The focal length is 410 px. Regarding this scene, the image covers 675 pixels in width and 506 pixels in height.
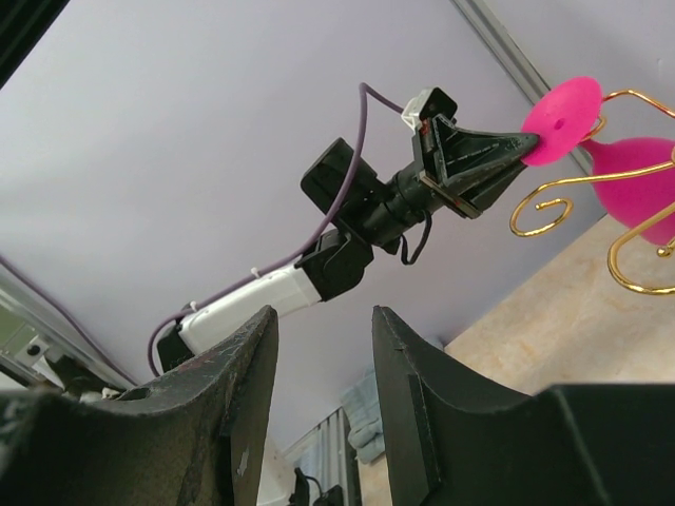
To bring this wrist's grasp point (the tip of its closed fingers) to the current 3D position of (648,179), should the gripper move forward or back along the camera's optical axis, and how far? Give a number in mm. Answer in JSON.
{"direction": "forward", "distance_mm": 175}

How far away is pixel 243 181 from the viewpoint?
2.592ft

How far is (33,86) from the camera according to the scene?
2.391ft

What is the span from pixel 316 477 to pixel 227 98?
756 millimetres

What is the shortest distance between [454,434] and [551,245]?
0.899 metres

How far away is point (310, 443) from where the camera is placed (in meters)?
0.950

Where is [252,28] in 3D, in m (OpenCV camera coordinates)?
(-0.146, -0.391, 0.705)

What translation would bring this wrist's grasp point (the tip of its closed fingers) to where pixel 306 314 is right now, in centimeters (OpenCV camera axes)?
(-6.3, 10.4, 73.7)

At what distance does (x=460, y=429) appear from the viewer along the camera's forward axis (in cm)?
5.1

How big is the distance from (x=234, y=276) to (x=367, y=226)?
47.6cm

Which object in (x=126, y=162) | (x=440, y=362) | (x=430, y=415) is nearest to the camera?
(x=430, y=415)

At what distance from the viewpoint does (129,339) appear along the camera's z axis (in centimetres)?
89.7

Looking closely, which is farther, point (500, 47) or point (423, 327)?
point (423, 327)

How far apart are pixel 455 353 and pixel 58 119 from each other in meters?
0.862

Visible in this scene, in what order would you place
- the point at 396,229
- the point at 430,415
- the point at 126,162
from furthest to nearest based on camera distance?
the point at 126,162, the point at 396,229, the point at 430,415

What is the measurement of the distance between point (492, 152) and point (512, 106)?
1.581ft

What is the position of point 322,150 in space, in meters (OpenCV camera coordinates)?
(-0.028, -0.199, 0.774)

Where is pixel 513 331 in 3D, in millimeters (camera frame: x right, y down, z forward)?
(311, 133, 727)

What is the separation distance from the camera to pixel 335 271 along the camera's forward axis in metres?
0.456

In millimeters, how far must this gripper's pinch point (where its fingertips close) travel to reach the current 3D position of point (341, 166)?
301

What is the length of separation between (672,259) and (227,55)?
2.540 ft

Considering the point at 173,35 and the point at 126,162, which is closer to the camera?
the point at 173,35

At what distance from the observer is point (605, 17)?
1.647 ft

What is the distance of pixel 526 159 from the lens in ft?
1.126

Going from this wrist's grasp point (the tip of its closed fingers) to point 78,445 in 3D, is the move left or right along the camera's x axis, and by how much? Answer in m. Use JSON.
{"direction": "left", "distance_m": 0.019}

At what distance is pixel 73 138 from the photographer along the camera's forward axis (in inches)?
29.83
